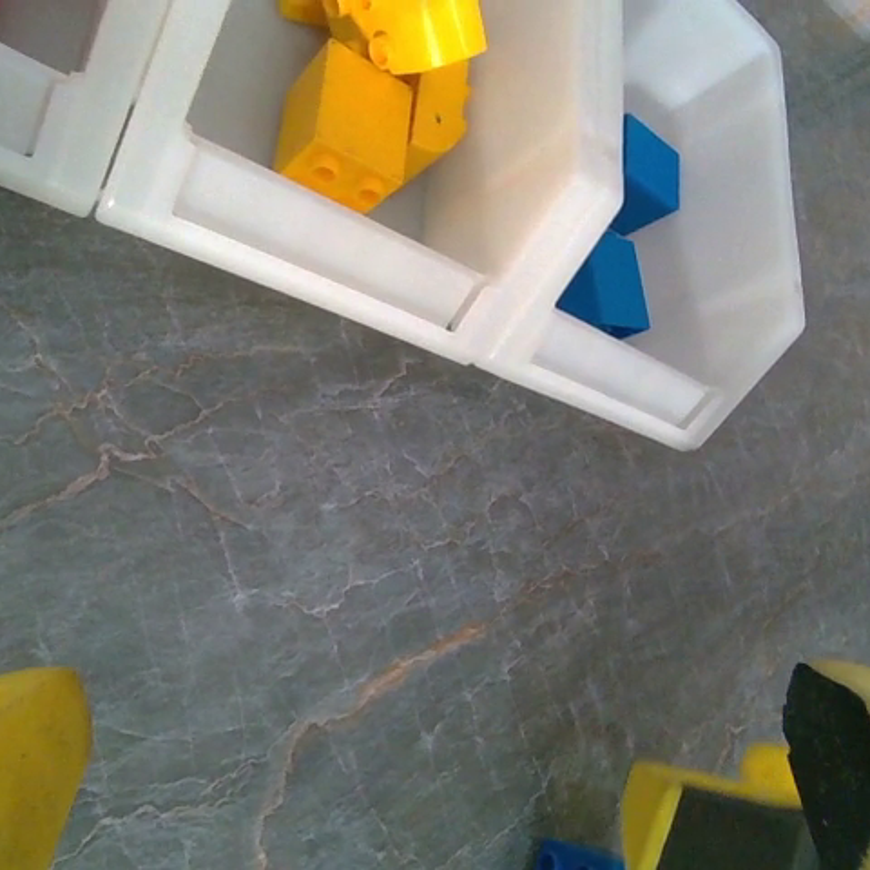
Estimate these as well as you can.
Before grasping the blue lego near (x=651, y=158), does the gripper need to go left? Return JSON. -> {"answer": false}
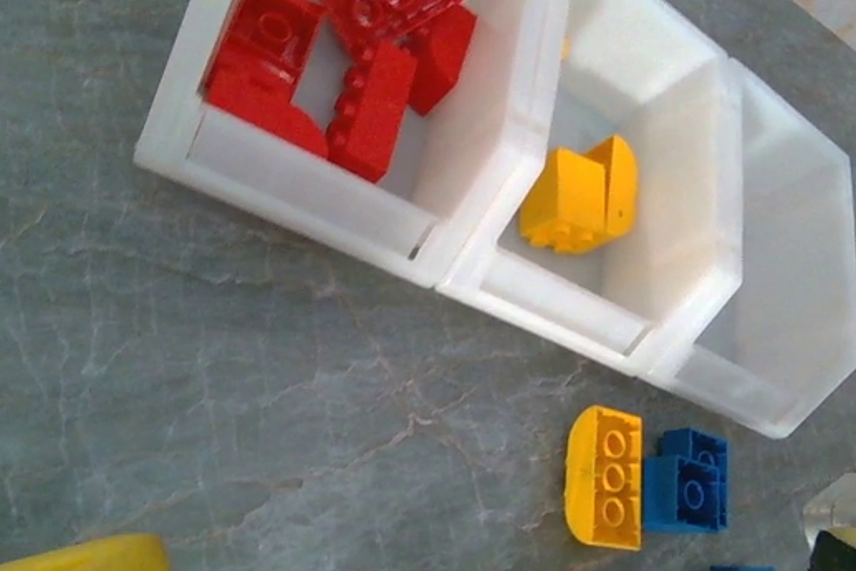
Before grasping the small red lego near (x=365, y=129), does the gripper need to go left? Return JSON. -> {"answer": true}
